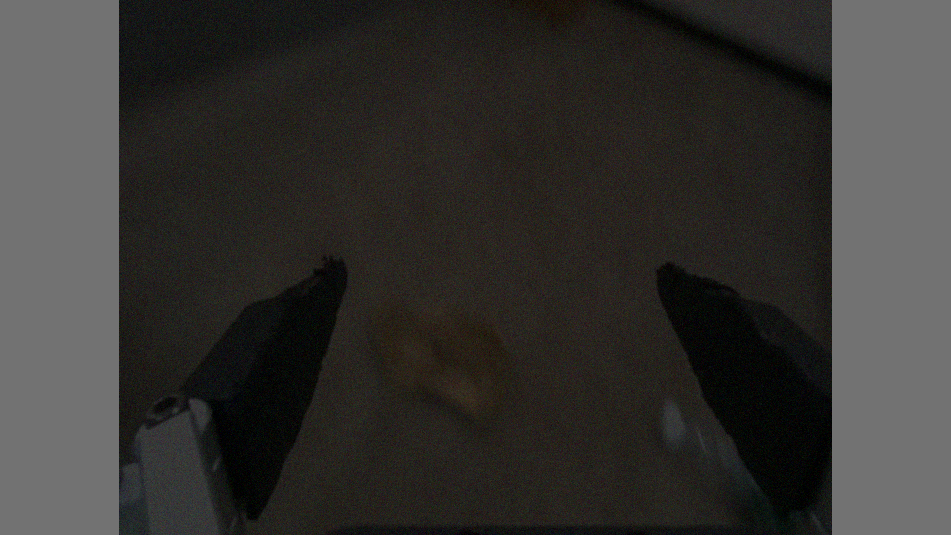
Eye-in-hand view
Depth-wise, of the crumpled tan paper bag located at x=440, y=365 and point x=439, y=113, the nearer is the crumpled tan paper bag located at x=440, y=365.
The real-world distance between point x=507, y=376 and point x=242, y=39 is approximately 72 cm.
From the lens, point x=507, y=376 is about 49 cm away.
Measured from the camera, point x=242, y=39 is 76 cm away.
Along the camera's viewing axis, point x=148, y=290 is 50 cm out.
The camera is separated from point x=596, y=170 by 81 cm.
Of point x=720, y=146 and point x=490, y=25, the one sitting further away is point x=490, y=25.
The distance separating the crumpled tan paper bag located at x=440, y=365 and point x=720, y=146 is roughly 85 cm.
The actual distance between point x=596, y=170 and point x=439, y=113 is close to 35 cm.
